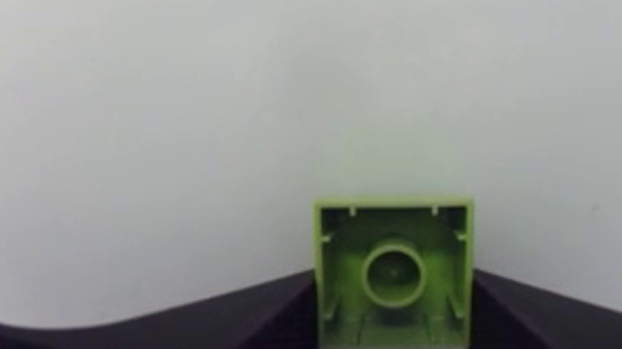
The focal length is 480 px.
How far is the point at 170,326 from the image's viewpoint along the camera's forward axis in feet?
0.208

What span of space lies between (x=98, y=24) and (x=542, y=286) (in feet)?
0.470

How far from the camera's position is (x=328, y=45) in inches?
4.59

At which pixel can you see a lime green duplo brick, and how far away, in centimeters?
(396, 267), 10.0 centimeters

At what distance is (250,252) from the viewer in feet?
0.398

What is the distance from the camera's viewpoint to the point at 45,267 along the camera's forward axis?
13.3 centimetres

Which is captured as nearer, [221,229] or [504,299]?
[504,299]

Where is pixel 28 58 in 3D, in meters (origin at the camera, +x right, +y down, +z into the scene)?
(-0.093, -0.035, 0.133)

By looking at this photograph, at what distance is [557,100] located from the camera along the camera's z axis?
0.107 m

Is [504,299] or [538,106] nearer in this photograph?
[504,299]

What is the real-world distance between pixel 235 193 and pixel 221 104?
0.075ft

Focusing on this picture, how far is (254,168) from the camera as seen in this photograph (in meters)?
0.120

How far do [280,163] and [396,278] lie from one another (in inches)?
1.60

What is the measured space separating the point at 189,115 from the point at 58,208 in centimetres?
5.3

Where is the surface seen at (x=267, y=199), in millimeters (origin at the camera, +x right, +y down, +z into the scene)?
(-11, 6, 120)

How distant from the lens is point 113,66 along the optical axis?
127 millimetres

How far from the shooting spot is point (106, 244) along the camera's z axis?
0.422 feet
